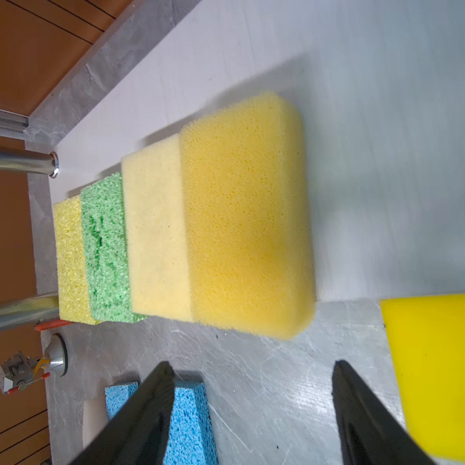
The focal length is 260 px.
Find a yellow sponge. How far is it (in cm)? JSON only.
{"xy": [68, 221], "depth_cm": 27.5}
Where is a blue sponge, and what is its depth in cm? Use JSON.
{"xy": [119, 391], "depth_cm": 35.0}
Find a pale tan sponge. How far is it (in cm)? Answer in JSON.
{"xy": [150, 168], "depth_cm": 18.4}
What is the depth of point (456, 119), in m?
0.105
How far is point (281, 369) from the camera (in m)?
0.228
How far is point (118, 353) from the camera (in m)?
0.382
